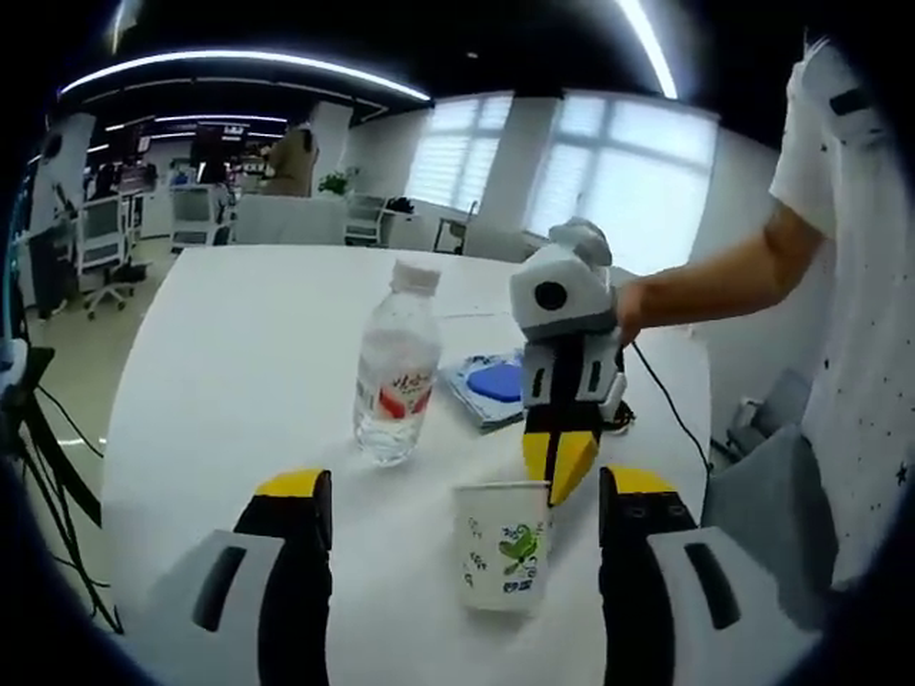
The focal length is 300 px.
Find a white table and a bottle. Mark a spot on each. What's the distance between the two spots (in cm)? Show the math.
White table: pixel (242, 358), depth ~ 30.5 cm
Bottle: pixel (395, 370), depth ~ 20.3 cm
Gap in the image plane ~ 23.5 cm
Depth gap = 30.5 - 20.3 = 10.2 cm
Straight-line distance = sqrt(gap in the image plane**2 + depth gap**2) = sqrt(23.5**2 + 10.2**2) = 25.6 cm
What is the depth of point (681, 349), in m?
1.06
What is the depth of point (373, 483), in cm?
22.6
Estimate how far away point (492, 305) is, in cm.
78.4
